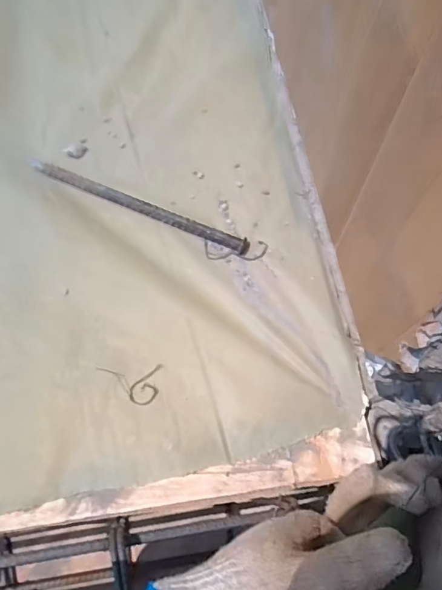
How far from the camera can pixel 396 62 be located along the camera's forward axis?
74.6 cm

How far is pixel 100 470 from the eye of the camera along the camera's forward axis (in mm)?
484

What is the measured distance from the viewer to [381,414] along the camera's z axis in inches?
20.87

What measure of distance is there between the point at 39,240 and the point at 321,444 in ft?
1.458

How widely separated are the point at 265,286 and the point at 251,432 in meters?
0.181

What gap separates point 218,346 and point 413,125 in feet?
1.761

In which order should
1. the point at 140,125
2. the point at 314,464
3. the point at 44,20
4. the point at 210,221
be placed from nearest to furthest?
the point at 314,464, the point at 210,221, the point at 140,125, the point at 44,20

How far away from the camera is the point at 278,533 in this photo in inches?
10.84

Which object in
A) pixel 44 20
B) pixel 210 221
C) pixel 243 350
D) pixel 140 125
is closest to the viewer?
pixel 243 350

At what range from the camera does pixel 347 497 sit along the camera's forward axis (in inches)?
13.08

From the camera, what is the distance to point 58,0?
2.552ft

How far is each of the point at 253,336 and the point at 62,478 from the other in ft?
0.868

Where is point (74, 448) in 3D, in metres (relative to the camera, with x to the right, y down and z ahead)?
(-0.163, 0.171, 0.494)

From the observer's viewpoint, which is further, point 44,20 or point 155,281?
point 44,20

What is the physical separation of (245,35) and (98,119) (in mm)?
278

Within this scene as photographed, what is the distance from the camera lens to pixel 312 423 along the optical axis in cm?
49.9

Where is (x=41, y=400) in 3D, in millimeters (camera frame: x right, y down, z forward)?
(-208, 122, 515)

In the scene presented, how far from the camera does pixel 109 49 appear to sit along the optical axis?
73.7 centimetres

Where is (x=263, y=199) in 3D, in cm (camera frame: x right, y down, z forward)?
(5.8, -13.2, 61.6)

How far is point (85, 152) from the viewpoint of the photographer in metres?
0.653

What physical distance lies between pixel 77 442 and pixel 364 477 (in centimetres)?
31.9

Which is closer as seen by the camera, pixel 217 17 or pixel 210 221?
pixel 210 221

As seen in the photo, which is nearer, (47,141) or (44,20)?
(47,141)
